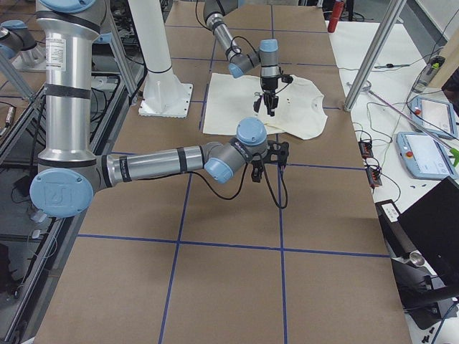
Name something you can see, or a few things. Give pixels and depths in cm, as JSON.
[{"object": "green strap wristwatch", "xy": [388, 65], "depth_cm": 187.0}, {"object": "grabber reach tool", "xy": [455, 154], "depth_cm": 131.3}, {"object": "red cylinder bottle", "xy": [337, 11], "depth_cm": 198.8}, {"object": "aluminium frame post", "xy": [394, 12], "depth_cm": 101.1}]
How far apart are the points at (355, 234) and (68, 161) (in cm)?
100.5
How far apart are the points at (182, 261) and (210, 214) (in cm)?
21.0
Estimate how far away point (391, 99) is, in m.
1.656
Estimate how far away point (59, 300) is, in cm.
90.7
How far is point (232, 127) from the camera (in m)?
1.370
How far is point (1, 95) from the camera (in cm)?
155.4
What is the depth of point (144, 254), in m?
0.996
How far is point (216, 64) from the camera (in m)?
1.694
